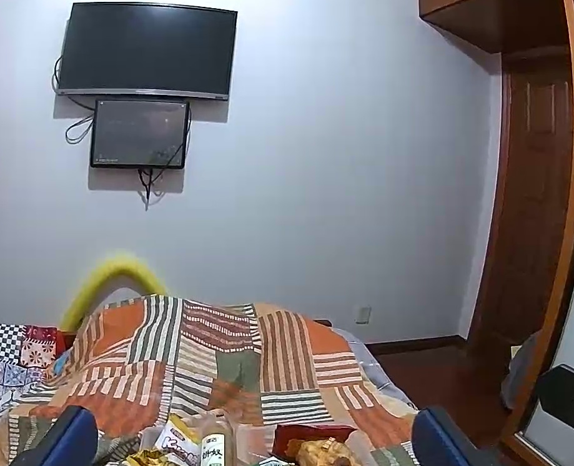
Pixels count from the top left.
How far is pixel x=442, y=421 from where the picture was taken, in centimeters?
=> Around 9.5 centimeters
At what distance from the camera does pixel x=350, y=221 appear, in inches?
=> Around 77.6 inches
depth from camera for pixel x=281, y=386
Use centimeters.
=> Around 76.6 centimeters
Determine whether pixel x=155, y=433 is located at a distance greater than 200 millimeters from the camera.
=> Yes
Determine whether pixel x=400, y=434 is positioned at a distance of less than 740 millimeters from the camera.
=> Yes
